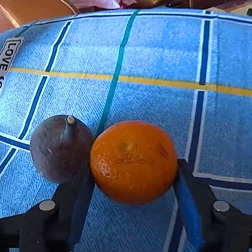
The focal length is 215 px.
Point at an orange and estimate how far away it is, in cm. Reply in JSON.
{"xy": [134, 162], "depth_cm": 9.6}
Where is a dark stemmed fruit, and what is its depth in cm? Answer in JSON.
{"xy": [60, 147], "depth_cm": 13.1}
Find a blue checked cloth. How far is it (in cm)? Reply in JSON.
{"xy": [234, 50], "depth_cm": 17.5}
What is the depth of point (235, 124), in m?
0.161
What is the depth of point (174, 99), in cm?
17.9
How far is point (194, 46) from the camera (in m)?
0.187
